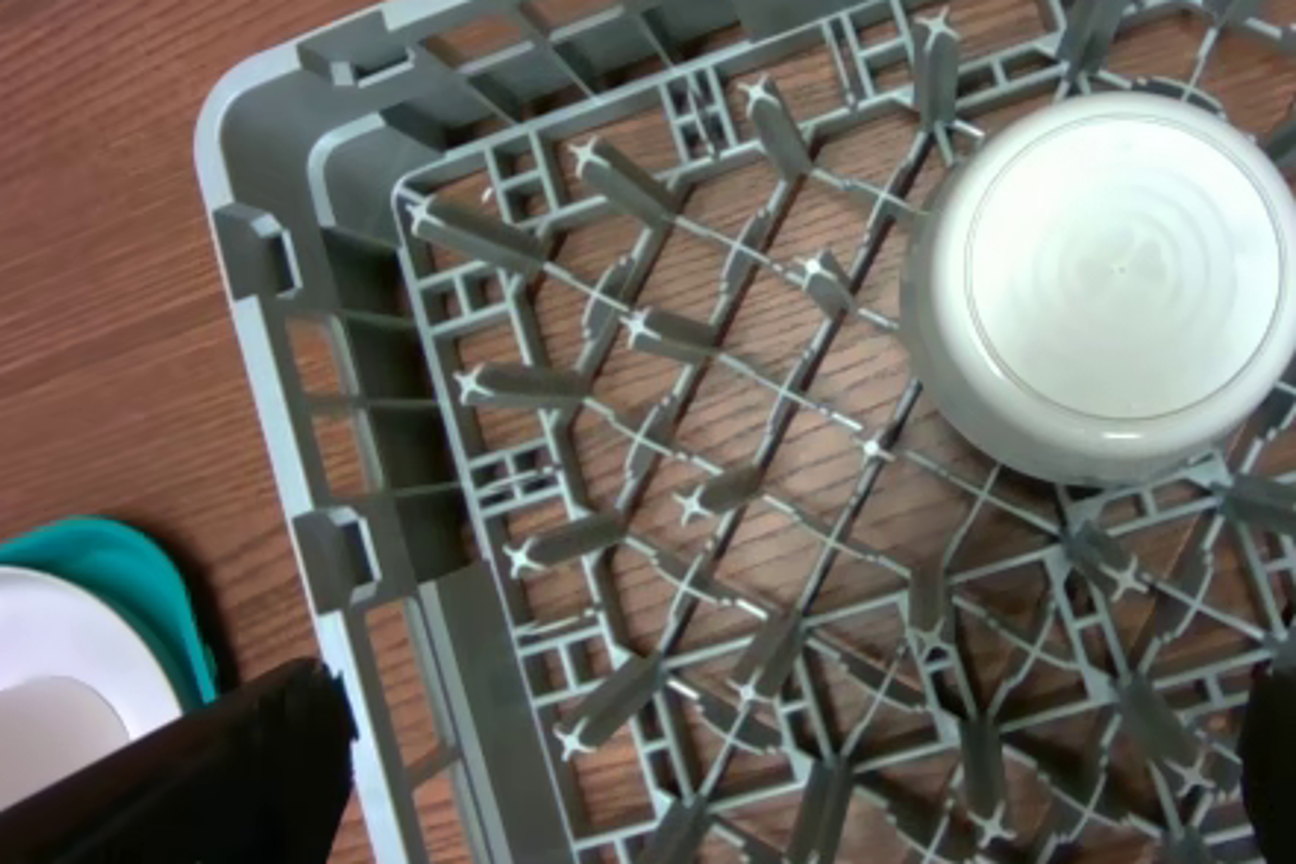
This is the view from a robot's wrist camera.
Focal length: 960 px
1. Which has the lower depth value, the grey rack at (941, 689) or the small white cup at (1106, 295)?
The small white cup.
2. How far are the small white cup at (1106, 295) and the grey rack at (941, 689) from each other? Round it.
Around 16 cm.
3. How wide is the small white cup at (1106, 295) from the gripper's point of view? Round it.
Around 11 cm.
